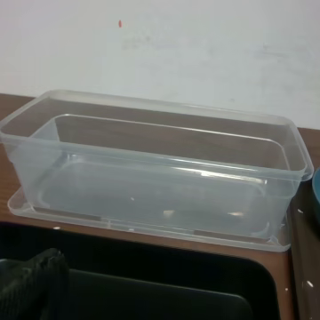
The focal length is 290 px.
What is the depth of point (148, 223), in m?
0.325
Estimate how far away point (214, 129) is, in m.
0.390
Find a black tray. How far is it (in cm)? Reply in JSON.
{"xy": [131, 275], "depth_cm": 26.8}
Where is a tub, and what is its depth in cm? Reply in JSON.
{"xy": [148, 169], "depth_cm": 28.4}
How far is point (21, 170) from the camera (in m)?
0.300
